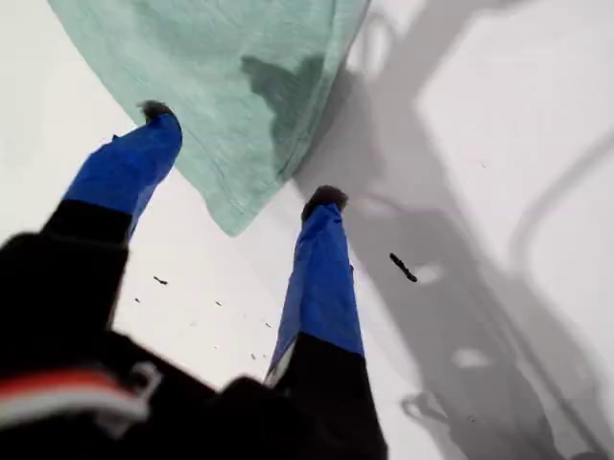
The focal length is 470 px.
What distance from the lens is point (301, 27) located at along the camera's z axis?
0.567 feet

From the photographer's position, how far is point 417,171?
18.4 centimetres

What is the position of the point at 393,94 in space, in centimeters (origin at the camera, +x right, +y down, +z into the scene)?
(3.4, -5.1, 17.7)

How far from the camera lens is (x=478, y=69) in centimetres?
16.0

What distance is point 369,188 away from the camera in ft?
0.645

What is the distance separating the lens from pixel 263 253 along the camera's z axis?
241 mm

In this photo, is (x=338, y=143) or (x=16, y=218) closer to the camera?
(x=338, y=143)

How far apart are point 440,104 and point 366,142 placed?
3.3cm

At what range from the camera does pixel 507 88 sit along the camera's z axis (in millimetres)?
158

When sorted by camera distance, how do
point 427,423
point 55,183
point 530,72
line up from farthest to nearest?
point 55,183, point 427,423, point 530,72

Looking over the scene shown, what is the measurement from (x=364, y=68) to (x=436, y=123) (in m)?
0.034

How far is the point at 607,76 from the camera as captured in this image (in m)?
0.143

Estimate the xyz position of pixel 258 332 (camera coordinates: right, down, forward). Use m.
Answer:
(-0.026, 0.058, 0.265)

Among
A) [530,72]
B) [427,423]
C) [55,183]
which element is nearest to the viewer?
[530,72]

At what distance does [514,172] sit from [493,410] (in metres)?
0.107

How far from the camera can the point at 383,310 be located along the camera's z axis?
216 millimetres

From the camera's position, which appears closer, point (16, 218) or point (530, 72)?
point (530, 72)

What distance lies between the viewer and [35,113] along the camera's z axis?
295 mm

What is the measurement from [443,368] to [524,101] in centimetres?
11.8

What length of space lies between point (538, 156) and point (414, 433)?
14.7cm

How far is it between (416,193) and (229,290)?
12.6 cm

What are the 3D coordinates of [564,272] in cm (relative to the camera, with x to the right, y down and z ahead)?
(9.4, 1.5, 17.1)

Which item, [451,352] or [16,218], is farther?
[16,218]
